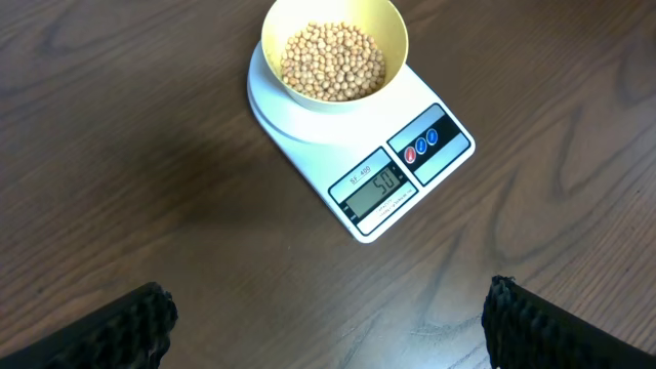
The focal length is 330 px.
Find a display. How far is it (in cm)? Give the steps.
Pixel: (379, 188)
Edges: (352, 209), (394, 175)
Span in the image = sqrt((394 - 352)**2 + (209 - 175)**2) = 54 px
Actual span ~ 5.0 cm
Depth = focal length * actual span / span in the image = 330 * 5.0 / 54 = 30.6 cm
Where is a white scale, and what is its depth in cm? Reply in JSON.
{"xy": [374, 154], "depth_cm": 31.0}
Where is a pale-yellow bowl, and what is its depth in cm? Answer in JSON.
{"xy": [292, 22], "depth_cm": 29.7}
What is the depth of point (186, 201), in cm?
31.3
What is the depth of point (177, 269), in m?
0.30
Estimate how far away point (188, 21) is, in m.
0.36
